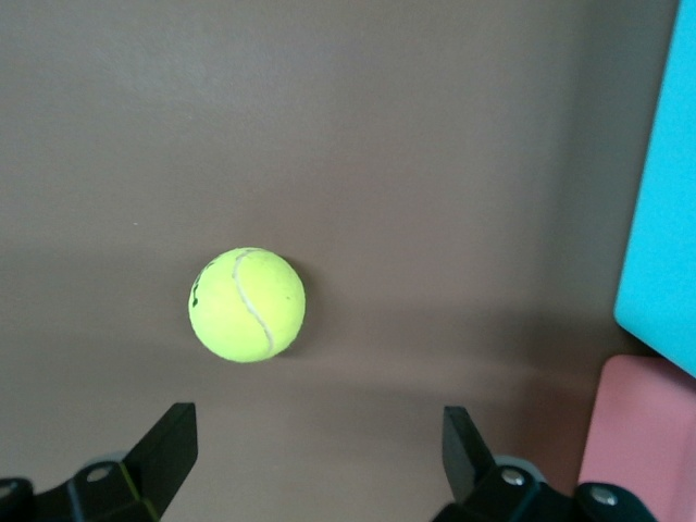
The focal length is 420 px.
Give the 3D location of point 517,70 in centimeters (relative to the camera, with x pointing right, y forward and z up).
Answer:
(10.3, 25.8, 11.9)

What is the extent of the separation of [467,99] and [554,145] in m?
0.06

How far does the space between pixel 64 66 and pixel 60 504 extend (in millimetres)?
265

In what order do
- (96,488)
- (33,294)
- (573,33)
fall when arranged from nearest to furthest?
(96,488) < (573,33) < (33,294)

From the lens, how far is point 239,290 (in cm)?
21.6

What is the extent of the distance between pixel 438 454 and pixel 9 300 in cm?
31.4

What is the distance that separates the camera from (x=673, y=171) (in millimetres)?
234

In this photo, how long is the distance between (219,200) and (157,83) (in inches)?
3.20

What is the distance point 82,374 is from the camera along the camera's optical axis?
0.954ft

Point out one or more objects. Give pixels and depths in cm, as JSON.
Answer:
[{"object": "blue bin", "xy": [666, 208], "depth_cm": 23.6}]

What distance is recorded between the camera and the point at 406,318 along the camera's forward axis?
282 millimetres

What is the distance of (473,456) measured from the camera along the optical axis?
116 millimetres

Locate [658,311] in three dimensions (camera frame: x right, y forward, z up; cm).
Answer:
(17.1, 23.1, -2.7)

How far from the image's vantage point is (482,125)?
0.26 meters

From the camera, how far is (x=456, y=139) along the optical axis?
0.867 feet

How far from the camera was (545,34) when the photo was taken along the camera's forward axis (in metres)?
0.25

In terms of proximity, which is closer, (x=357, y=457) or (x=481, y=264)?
(x=481, y=264)
